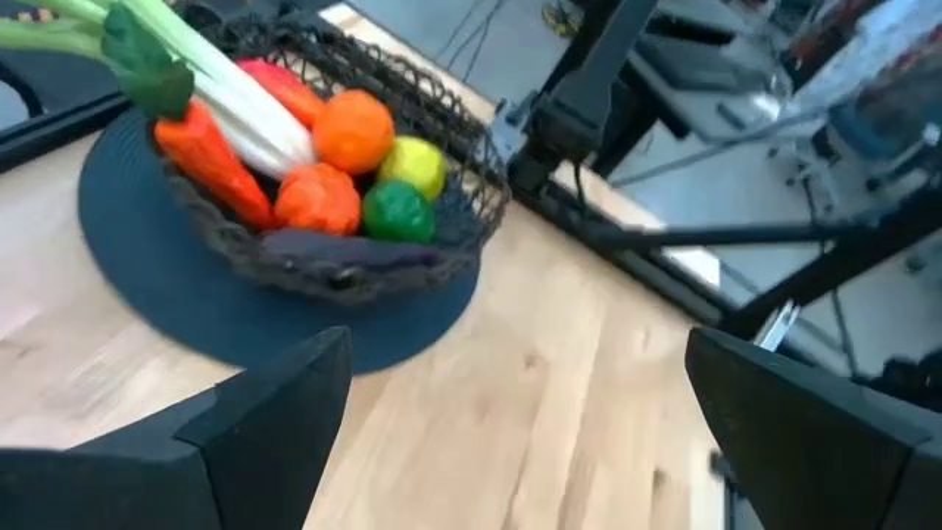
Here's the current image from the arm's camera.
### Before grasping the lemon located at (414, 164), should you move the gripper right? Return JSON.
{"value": false}

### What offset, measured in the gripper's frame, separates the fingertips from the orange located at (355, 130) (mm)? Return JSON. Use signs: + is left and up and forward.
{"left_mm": 119, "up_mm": 27, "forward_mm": 348}

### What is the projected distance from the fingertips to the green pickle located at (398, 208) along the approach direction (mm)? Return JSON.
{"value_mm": 326}

